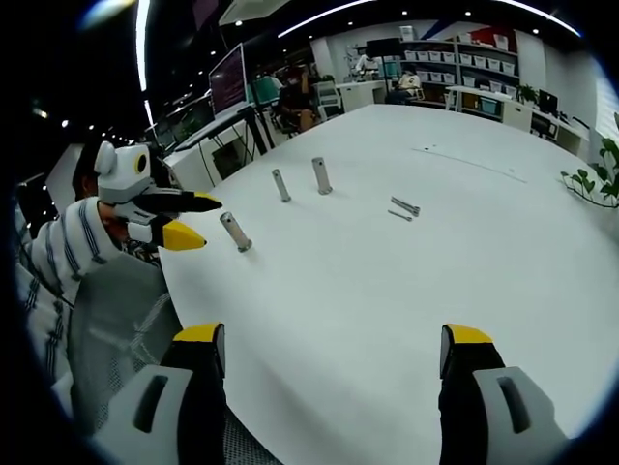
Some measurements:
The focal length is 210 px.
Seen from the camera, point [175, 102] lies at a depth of 3.422 meters.
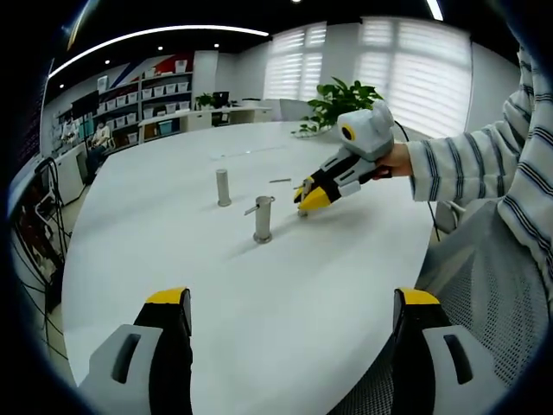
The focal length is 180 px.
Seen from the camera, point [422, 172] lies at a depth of 0.225 meters.
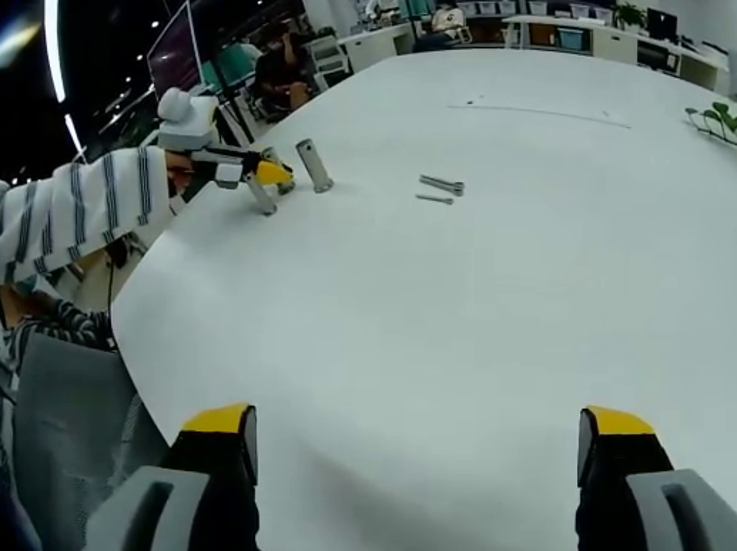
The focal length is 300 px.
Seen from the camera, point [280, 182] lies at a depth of 0.368 meters.
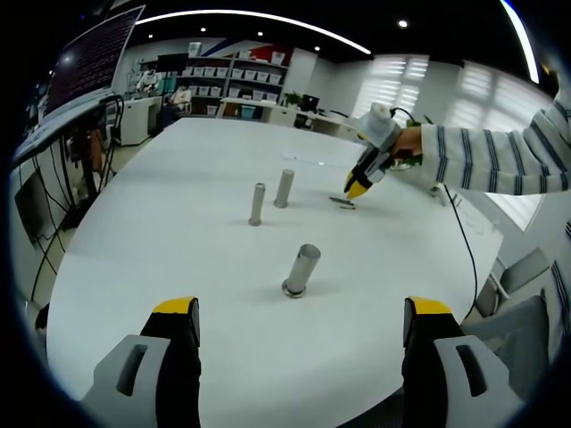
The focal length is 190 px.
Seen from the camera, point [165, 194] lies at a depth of 0.269 meters.
